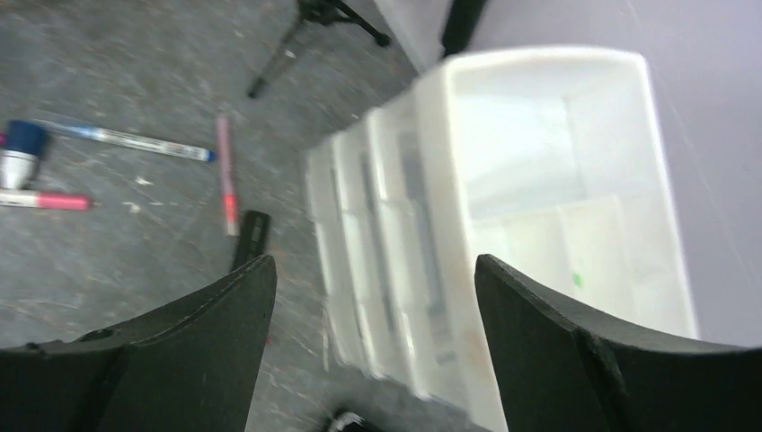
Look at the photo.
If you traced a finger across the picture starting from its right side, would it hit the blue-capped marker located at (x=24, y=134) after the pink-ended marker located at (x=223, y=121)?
Yes.
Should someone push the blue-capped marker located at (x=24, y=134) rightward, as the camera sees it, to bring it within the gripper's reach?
Yes.
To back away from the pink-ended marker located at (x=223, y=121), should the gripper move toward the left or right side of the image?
Right.
